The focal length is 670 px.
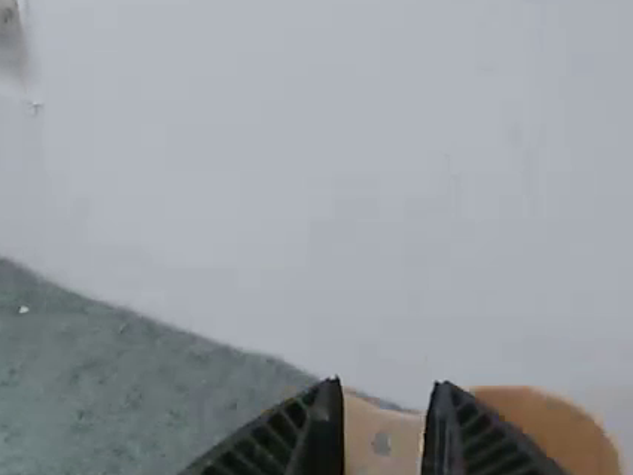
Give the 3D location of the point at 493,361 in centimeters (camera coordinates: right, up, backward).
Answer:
(13.5, -9.5, -50.0)

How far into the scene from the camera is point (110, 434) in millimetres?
542

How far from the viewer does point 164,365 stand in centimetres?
61.2

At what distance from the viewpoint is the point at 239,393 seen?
1.910 feet

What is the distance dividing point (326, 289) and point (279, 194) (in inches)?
3.44

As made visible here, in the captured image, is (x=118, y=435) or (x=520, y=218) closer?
(x=520, y=218)

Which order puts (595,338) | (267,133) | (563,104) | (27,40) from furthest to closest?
1. (27,40)
2. (267,133)
3. (595,338)
4. (563,104)

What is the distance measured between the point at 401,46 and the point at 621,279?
8.21 inches

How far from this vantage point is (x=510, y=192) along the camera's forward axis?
0.44 m

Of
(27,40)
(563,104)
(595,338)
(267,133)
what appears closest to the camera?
(563,104)

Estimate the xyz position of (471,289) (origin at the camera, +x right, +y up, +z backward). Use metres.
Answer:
(0.114, -0.038, -0.484)

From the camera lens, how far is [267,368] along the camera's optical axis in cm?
61.0

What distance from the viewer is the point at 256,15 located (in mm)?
483

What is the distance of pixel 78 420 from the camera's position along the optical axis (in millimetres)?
555

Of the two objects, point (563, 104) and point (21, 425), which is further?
point (21, 425)

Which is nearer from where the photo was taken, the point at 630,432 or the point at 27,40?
the point at 630,432

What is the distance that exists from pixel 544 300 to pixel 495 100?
5.66 inches

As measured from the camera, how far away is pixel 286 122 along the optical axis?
50.7 cm

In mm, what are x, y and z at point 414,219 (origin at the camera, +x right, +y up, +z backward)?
(71, 13, -485)

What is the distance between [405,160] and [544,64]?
11.6cm

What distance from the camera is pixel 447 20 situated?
41.3 centimetres

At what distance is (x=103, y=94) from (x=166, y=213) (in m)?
0.11

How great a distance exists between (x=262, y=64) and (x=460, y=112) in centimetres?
15.2
